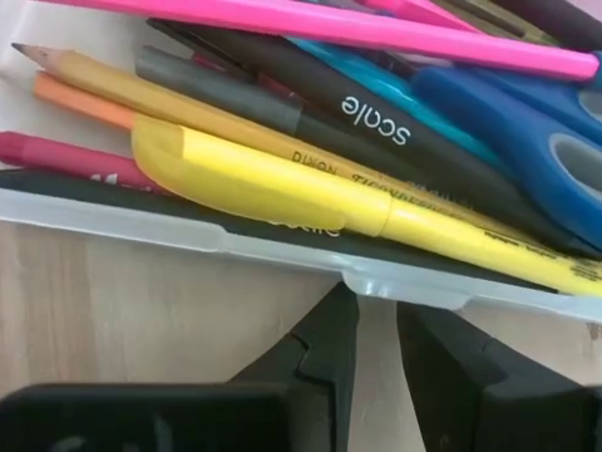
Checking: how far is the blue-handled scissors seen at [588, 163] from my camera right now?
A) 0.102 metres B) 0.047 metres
A
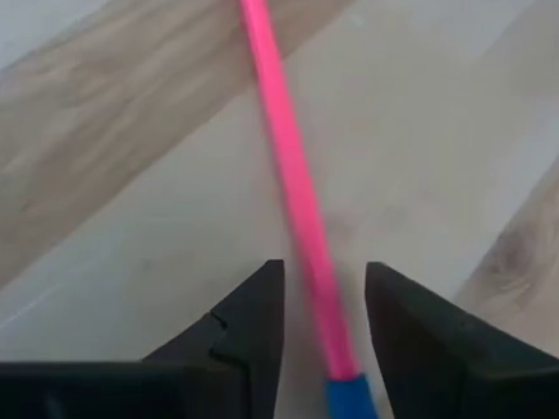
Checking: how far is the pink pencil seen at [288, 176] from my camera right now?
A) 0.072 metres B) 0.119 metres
B
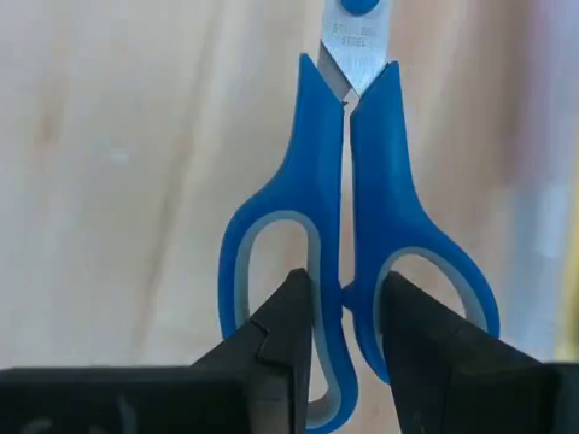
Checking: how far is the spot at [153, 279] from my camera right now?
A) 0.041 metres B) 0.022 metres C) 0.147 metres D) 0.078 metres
C
